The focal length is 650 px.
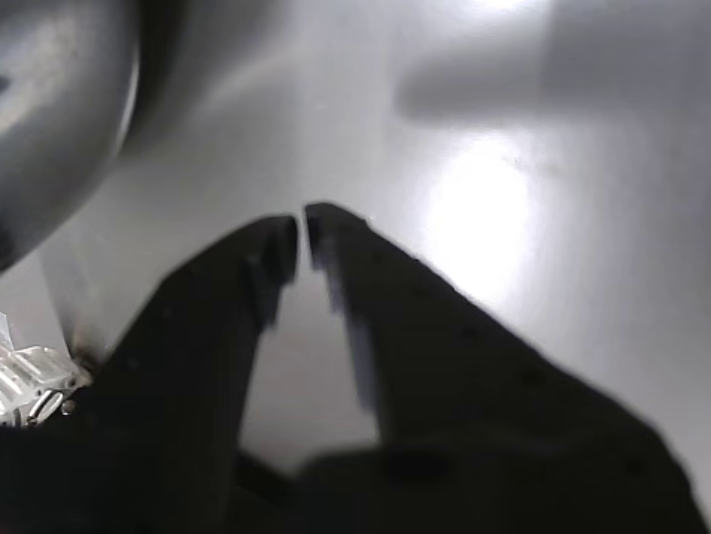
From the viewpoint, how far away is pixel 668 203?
11.7 cm

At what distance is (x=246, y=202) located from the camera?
178 mm

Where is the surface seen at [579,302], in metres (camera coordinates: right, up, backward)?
(0.052, -0.008, -0.143)

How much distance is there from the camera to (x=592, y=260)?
13.5 cm

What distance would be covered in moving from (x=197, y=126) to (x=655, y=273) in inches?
4.86

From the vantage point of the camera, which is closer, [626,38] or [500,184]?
[626,38]

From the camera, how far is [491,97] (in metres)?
0.125

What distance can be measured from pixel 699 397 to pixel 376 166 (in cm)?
10.0

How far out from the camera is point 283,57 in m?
0.143

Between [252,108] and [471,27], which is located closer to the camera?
[471,27]

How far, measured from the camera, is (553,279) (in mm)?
143

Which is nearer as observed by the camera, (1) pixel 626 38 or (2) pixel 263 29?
(1) pixel 626 38

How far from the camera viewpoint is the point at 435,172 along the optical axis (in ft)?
0.468

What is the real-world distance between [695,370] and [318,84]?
11.3cm

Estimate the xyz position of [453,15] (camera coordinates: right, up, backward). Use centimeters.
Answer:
(1.9, 4.9, -11.7)

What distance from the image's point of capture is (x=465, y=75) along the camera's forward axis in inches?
4.89

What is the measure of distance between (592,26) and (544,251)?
0.179 ft

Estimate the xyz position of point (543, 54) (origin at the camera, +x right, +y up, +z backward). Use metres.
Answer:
(0.036, 0.041, -0.113)

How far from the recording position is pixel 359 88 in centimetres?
13.9

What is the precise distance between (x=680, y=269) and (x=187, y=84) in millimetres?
131
